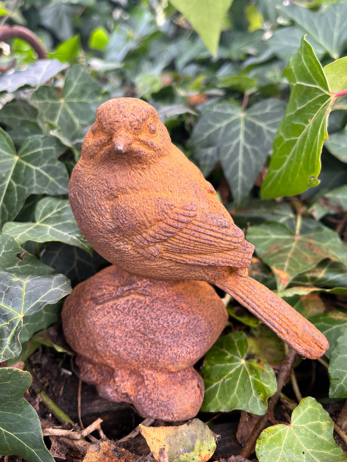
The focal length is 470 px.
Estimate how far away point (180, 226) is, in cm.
18.3
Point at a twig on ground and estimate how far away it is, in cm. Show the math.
Location: (271, 403)
Edges: (245, 458), (294, 351)
Size in the image = sqrt((294 - 245)**2 + (458 - 351)**2) = 118 px
Actual size ~ 5.6 cm
Depth = focal length * actual size / size in the image = 470 * 5.6 / 118 = 22.3 cm
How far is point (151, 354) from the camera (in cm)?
20.5
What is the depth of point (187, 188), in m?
0.19
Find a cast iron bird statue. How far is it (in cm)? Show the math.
Location: (169, 216)
Edges: (85, 136), (319, 356)
Size in the image = sqrt((319 - 85)**2 + (356 - 136)**2) = 321 px
Actual size ~ 12.8 cm
Depth = focal length * actual size / size in the image = 470 * 12.8 / 321 = 18.7 cm
